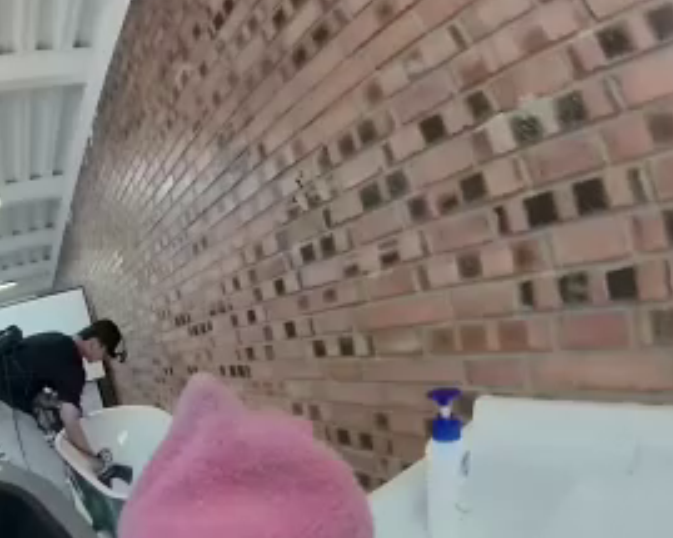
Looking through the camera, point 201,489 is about 7 cm away.
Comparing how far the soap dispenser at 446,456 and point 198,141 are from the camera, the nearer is the soap dispenser at 446,456.
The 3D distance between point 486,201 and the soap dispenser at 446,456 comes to 44 cm.
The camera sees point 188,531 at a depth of 6 cm.
